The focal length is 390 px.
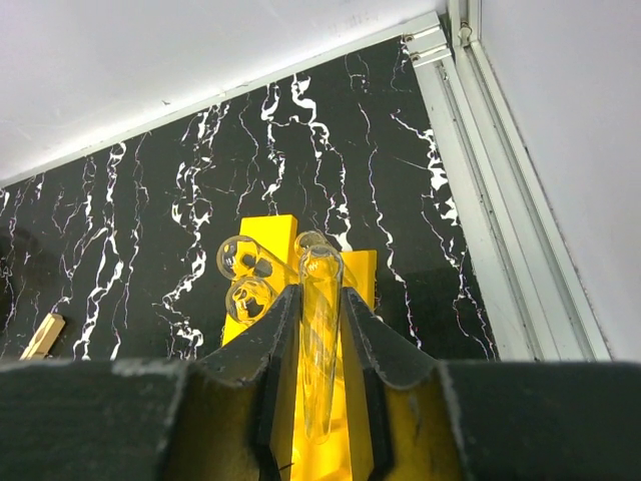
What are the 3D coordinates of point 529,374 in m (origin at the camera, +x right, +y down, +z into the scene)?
(0.017, 0.011, 0.033)

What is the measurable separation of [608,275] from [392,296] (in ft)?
0.51

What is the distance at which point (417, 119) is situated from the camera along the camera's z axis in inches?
14.43

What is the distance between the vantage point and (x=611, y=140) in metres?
0.23

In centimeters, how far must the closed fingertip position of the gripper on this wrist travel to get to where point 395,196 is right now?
21.5

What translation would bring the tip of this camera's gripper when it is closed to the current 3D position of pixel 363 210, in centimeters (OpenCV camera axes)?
(3.6, -5.0, 20.2)

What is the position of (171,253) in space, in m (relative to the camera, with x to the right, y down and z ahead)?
(-0.160, 0.009, 0.409)

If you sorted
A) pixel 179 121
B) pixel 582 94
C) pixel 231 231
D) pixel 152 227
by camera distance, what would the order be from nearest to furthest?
pixel 582 94
pixel 231 231
pixel 152 227
pixel 179 121

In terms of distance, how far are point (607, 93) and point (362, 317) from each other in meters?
0.21

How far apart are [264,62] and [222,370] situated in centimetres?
45.4

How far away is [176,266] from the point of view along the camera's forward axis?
0.40 metres

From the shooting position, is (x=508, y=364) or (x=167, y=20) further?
(x=167, y=20)

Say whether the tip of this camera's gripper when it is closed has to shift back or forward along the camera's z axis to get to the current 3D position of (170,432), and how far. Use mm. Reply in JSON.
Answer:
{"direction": "back", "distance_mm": 112}

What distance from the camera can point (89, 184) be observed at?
1.633 ft

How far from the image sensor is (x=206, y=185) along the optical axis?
0.43m

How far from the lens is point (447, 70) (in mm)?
398

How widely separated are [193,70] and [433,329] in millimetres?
397

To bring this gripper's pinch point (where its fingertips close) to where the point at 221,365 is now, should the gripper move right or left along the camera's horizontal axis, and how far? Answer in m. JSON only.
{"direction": "left", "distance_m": 0.018}

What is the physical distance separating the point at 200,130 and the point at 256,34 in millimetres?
125

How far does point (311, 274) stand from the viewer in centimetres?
13.5

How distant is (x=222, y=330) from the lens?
35.5cm

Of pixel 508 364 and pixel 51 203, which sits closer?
pixel 508 364

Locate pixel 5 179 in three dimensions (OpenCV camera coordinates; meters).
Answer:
(-0.467, -0.095, 0.568)

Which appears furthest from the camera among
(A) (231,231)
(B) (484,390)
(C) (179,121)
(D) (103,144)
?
(D) (103,144)

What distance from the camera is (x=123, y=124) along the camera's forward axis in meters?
0.51

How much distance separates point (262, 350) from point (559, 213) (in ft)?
1.10

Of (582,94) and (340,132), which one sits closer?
(582,94)
